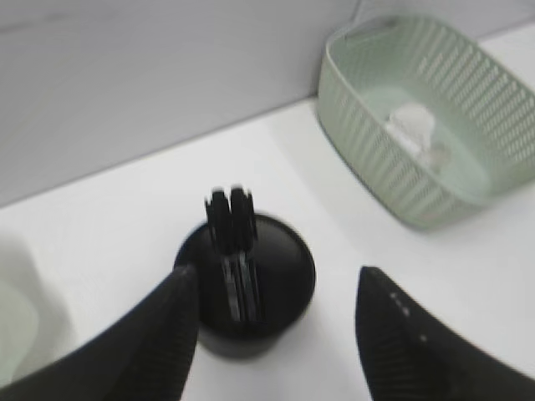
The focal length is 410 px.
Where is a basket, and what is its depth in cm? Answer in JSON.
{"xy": [385, 63], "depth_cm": 44.7}
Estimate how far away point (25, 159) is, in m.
0.31
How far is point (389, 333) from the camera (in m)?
0.09
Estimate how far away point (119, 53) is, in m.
0.28
